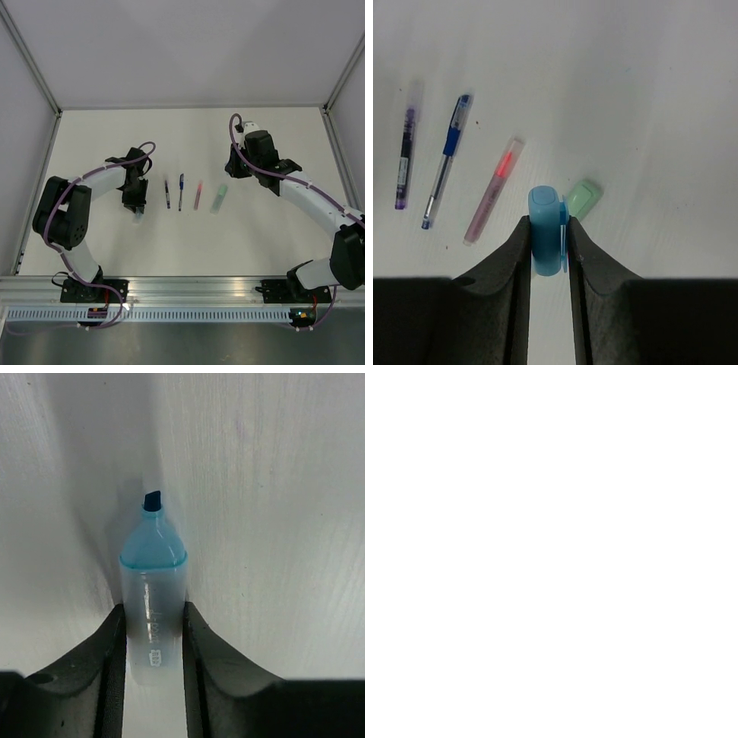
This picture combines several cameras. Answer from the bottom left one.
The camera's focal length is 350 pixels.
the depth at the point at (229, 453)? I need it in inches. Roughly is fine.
4 inches or so.
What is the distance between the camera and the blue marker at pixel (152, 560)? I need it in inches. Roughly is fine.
5 inches.
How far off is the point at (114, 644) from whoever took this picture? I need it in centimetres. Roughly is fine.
Its depth is about 10 centimetres.
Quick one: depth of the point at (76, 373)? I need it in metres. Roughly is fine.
Somewhere near 0.09 metres.
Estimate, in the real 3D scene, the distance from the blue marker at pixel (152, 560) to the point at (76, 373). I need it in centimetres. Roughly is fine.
Approximately 6 centimetres.
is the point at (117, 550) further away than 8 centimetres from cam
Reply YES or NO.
YES
